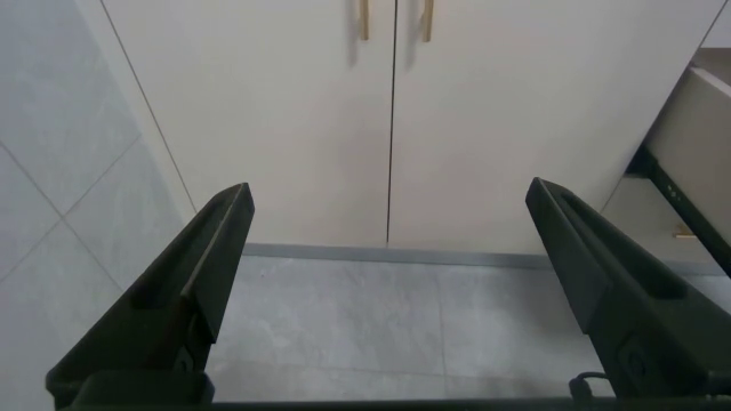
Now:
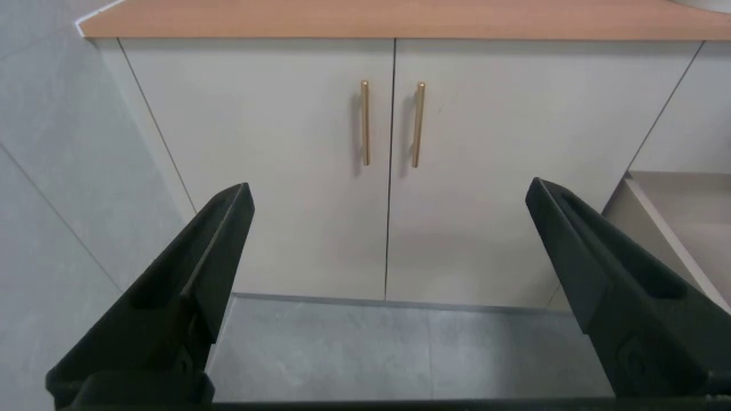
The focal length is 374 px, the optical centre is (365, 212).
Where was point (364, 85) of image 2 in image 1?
out of view
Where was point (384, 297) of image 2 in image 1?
[386, 243]
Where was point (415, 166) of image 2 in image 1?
[426, 40]
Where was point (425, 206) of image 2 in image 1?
[437, 110]
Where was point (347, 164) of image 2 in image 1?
[342, 48]
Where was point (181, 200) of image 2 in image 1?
[140, 108]
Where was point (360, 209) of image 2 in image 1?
[357, 117]
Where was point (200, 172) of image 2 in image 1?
[160, 66]
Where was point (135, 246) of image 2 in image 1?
[73, 146]
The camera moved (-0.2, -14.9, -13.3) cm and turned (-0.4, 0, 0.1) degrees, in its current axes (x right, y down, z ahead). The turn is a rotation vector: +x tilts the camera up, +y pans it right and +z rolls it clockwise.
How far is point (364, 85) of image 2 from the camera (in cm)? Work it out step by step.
Match in image 1: out of view, so can't triangulate
Depth by eye: about 50.9 cm
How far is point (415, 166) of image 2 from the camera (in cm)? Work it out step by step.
Match in image 1: (426, 40)
Lens distortion: small
Without the rotation = (426, 40) rotated by (0.4, 0, -0.1) degrees = (426, 37)
Disparity in y = 37 - 166 = -129 px
Pixels from centre = 37 - 212 = -175 px
Depth = (focal length * move down - pixels from centre * move ahead) / disparity = (374 * (-14.9) - (-175) * (-13.3)) / (-129) = (-5572.6 - 2327.5) / (-129) = -7900.1 / (-129) = 61.2 cm
